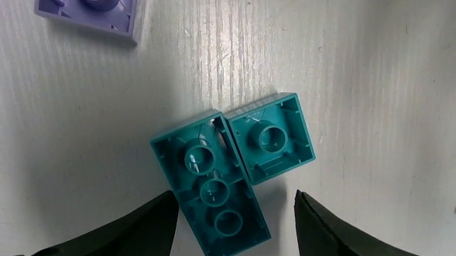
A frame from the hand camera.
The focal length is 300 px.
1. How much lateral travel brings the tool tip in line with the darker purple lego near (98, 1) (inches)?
Left 1.8 inches.
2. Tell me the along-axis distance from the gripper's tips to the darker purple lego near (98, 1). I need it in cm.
2.8 centimeters.
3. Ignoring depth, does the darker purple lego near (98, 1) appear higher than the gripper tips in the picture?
Yes.
